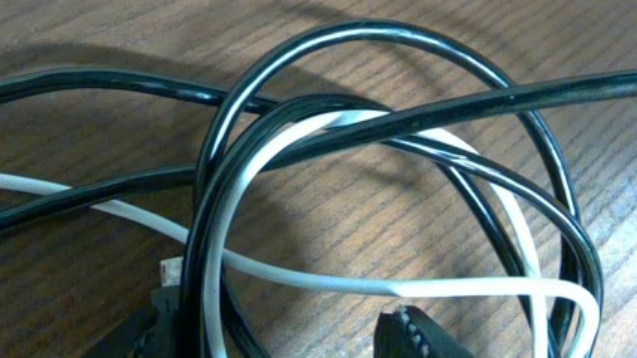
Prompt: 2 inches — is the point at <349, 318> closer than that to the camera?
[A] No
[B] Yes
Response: [A]

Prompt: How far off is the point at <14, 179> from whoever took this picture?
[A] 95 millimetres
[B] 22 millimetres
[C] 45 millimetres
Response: [A]

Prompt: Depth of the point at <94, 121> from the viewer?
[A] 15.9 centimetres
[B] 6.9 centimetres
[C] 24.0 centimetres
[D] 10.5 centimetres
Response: [D]

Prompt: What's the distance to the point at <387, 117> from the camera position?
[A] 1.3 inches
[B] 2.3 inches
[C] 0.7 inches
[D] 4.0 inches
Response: [D]

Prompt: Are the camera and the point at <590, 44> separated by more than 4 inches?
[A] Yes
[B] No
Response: [A]

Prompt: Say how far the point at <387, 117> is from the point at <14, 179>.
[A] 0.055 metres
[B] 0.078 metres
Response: [B]

